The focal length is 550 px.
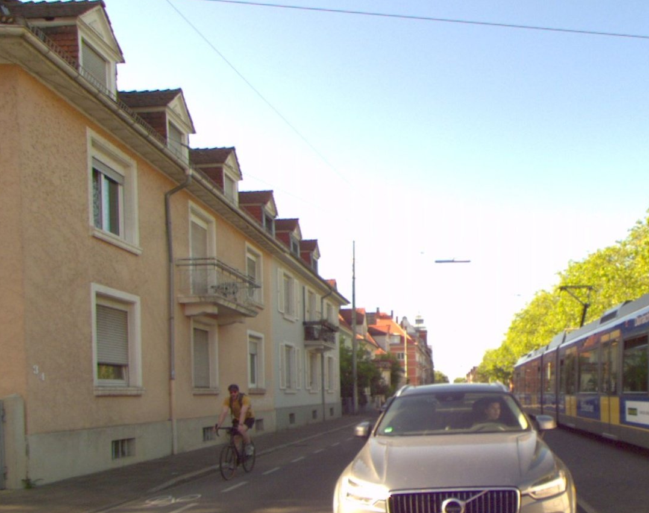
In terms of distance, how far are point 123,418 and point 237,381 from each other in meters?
6.38

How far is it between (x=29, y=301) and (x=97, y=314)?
2.05m

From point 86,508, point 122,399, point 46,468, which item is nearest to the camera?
point 86,508

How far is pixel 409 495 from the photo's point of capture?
141 inches

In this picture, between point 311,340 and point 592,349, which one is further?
point 311,340

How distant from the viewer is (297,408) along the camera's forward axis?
82.6ft

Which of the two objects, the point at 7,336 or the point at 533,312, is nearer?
the point at 7,336

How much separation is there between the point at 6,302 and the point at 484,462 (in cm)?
925

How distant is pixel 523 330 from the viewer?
239 feet

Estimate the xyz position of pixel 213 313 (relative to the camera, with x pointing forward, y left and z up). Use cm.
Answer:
(1600, 285, -162)

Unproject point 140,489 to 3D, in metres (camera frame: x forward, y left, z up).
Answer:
(10.32, 3.31, -4.24)

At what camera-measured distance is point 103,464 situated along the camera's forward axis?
11862 mm

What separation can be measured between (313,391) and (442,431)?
853 inches

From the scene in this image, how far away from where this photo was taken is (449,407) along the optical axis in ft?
17.9

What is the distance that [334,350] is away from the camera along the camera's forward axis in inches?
1173

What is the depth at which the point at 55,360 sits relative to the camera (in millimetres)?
11241

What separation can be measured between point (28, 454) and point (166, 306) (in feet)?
18.4

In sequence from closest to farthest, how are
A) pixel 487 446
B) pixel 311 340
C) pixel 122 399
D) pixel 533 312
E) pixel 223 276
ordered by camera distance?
pixel 487 446 → pixel 122 399 → pixel 223 276 → pixel 311 340 → pixel 533 312

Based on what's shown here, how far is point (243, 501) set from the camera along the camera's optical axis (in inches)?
351

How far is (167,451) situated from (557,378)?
1252cm

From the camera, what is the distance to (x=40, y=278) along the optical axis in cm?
1130

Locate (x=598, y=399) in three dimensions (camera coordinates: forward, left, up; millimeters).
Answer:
(12197, -6762, -3342)

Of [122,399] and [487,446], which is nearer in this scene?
[487,446]
